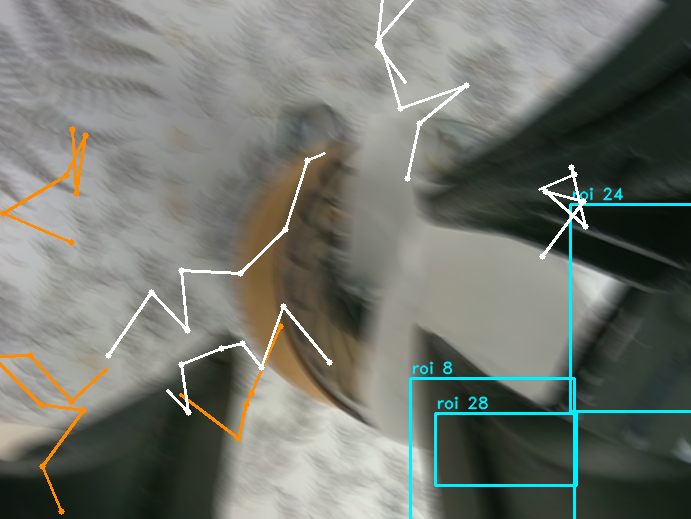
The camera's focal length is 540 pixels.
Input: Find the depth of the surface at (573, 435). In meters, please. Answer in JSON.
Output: {"answer_m": 0.082}
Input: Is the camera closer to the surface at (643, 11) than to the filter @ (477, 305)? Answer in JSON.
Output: {"answer": false}
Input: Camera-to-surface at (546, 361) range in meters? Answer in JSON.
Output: {"answer_m": 0.191}
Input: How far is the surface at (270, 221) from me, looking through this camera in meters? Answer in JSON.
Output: {"answer_m": 0.215}
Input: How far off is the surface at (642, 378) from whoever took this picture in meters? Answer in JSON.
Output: {"answer_m": 0.420}
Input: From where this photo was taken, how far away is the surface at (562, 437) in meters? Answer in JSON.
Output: {"answer_m": 0.081}
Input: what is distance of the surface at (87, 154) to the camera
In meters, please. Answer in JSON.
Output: {"answer_m": 0.298}
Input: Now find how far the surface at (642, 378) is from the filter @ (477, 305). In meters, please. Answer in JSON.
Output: {"answer_m": 0.306}
